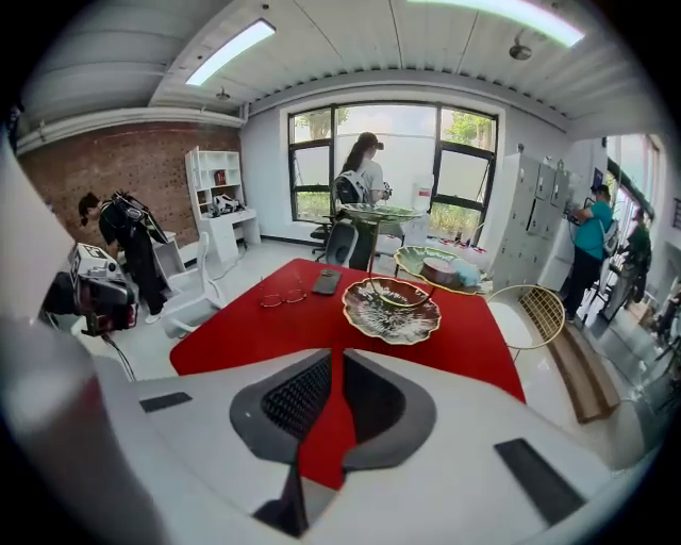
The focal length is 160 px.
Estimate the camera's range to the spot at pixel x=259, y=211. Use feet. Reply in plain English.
The spot at pixel x=259, y=211 sits 10.7 ft from the camera.
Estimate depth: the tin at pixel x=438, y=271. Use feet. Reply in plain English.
The camera sees the tin at pixel x=438, y=271 at a depth of 0.9 ft.
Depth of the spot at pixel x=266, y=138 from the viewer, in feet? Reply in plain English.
The z-distance from the camera to the spot at pixel x=266, y=138 is 8.1 ft.
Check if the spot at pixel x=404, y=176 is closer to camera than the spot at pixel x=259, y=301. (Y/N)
N
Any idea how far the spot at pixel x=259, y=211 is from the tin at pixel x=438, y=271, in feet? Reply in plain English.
The 3D distance between the spot at pixel x=259, y=211 and the tin at pixel x=438, y=271 comes to 12.6 ft.
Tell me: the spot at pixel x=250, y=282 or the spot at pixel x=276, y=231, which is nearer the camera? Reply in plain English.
Between the spot at pixel x=250, y=282 and the spot at pixel x=276, y=231, the one that comes first in depth is the spot at pixel x=250, y=282.
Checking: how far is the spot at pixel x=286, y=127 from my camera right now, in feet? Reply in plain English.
Looking through the camera, the spot at pixel x=286, y=127 is about 7.9 ft away.
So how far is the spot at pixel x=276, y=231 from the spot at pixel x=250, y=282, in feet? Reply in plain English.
The distance of the spot at pixel x=276, y=231 from the spot at pixel x=250, y=282 is about 5.7 ft.
